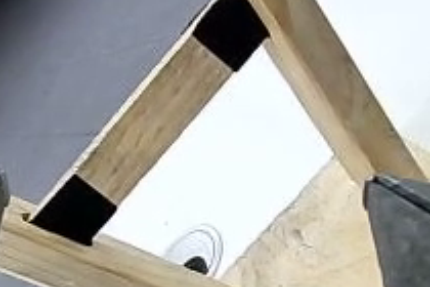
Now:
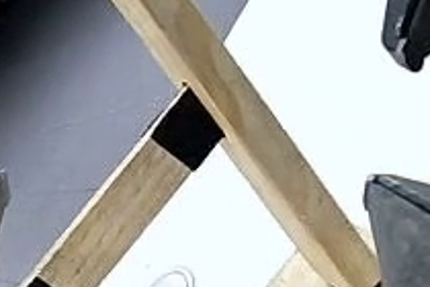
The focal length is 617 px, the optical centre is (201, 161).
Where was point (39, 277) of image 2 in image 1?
moved
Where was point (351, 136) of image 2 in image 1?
[401, 74]
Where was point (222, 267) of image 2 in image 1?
[253, 220]
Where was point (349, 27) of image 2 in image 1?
out of view
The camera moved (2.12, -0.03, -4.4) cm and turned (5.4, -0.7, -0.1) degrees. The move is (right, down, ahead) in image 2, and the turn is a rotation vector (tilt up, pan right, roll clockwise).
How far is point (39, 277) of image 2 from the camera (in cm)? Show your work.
Same point in image 1: it moved, so can't triangulate
Estimated depth ≈ 24.3 cm
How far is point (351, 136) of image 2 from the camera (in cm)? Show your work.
Same point in image 1: (401, 74)
Lens distortion: small
Without the rotation = (401, 74) rotated by (-5.4, 0.7, 0.1) degrees = (408, 133)
Disparity in x = 408 - 351 = 57 px
Pixels from centre = 408 - 201 = 207 px
Depth = (focal length · move right - pixels from centre · move ahead) / disparity = (617 · 2.12 - 207 · (-4.4)) / 57 = (1308.04 - (-910.8)) / 57 = 2218.84 / 57 = 38.9 cm
